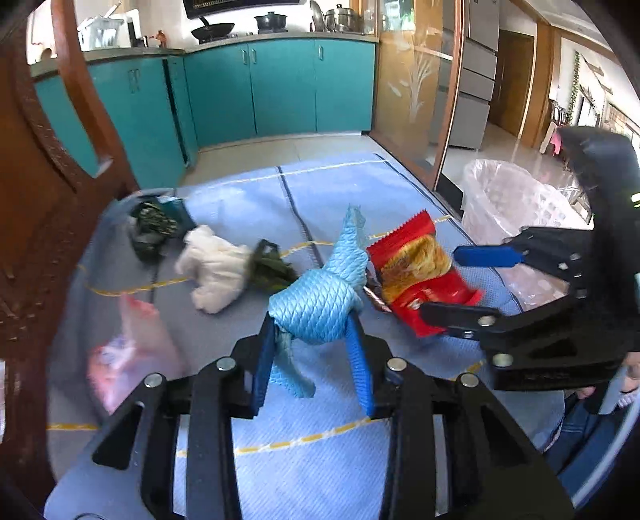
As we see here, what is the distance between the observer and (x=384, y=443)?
115 mm

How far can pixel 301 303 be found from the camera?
11.4 centimetres

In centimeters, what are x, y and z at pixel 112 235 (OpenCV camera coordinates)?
(-25.2, -2.8, 23.8)

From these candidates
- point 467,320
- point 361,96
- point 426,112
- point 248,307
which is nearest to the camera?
point 467,320

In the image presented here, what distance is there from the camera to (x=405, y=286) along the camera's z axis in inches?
6.20

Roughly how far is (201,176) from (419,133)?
1250 millimetres

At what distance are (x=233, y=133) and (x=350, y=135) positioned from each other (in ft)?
2.802

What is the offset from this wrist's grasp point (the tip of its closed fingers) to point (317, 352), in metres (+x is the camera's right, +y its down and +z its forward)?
(0.005, 0.032, 0.033)

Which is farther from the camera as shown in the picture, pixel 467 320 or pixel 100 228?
pixel 100 228

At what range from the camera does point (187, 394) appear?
6.5 cm

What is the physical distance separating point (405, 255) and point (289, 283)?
0.304 feet

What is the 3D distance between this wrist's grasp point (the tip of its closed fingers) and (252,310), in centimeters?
7.6

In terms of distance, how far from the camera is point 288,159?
1.372 m

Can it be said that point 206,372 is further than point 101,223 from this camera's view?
No

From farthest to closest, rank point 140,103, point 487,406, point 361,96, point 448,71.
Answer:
point 361,96 → point 448,71 → point 140,103 → point 487,406

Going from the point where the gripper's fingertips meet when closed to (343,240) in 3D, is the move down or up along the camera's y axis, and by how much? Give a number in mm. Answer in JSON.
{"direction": "up", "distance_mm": 44}

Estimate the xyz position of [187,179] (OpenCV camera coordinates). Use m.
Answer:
(-0.714, -0.451, 1.253)

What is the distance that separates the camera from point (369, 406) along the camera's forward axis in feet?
0.211

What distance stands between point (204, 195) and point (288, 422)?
0.297 m

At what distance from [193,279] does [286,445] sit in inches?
6.39

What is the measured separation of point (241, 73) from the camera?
1201mm

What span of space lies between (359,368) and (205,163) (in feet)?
5.327

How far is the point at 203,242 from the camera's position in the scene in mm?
182

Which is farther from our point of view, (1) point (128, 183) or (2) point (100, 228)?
(1) point (128, 183)

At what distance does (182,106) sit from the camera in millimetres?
1083

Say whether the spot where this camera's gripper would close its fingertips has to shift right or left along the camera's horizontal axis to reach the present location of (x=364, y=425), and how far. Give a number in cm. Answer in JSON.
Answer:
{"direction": "right", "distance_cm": 3.4}

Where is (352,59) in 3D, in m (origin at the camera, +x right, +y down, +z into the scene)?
(0.285, -1.332, 1.244)
